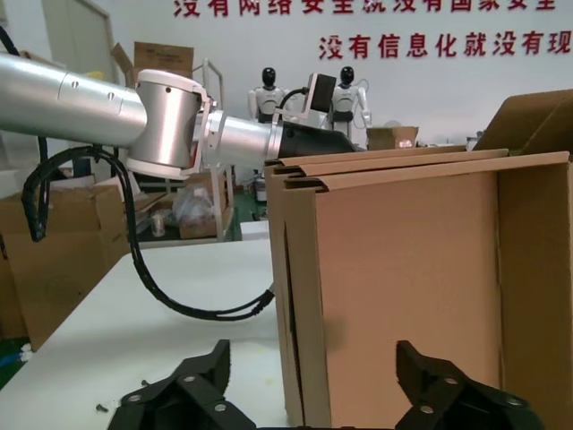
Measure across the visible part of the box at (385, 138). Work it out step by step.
Real size ≈ 37.5 cm
Endpoints: (368, 139), (416, 137)
Apparent size = sqrt((416 - 368)^2 + (139 - 137)^2) = 48 px
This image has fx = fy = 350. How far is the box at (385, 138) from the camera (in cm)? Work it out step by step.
Distance from the camera = focal length * real size / apparent size = 350 * 37.5 / 48 = 273.4 cm
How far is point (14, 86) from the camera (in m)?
0.351
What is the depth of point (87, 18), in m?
3.113
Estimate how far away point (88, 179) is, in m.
1.978
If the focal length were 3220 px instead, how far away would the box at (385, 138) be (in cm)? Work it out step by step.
Distance from the camera = focal length * real size / apparent size = 3220 * 37.5 / 48 = 2515.6 cm
